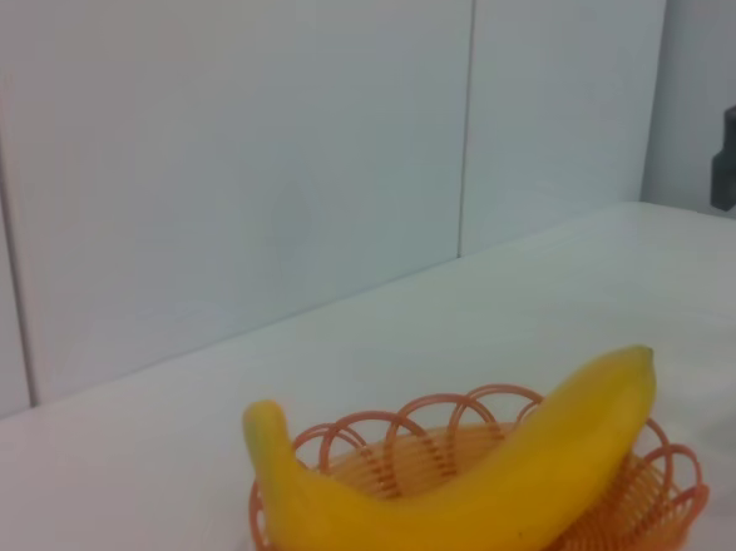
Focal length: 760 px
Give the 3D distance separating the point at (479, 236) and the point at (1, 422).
Around 429 millimeters
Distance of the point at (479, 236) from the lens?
Around 694 millimeters
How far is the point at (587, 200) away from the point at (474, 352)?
Around 397 millimeters
